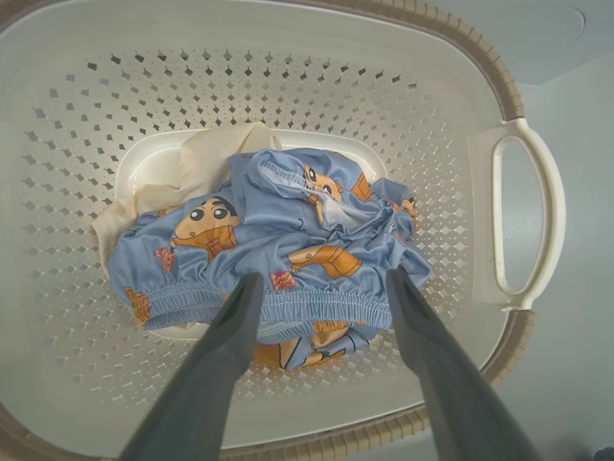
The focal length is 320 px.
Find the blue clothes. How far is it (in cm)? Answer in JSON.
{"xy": [295, 244], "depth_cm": 17.0}
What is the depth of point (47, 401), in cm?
12.7
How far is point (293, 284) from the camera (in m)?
0.17
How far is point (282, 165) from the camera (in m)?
0.18
